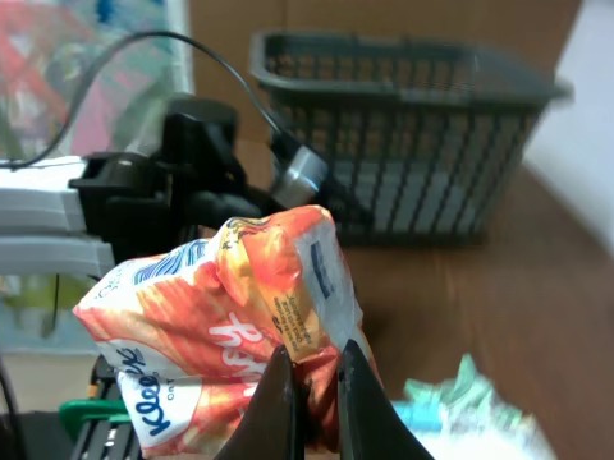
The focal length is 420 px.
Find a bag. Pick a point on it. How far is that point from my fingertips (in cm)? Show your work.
Where the fingertips would meet: pixel (306, 380), depth ≈ 9.5 cm
Bag: pixel (189, 313), depth ≈ 10.5 cm
Ahead = object depth − fingertip depth = 10.5 − 9.5 = 1.0 cm
Right of the fingertips ≈ -2.9 cm
Down from the fingertips ≈ -1.3 cm
Distance = √(ahead² + right² + down²) = √(1.0² + (-2.9)² + (-1.3)²) = 3.3 cm
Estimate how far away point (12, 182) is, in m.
0.37
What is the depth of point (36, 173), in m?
0.38
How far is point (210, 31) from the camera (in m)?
0.84
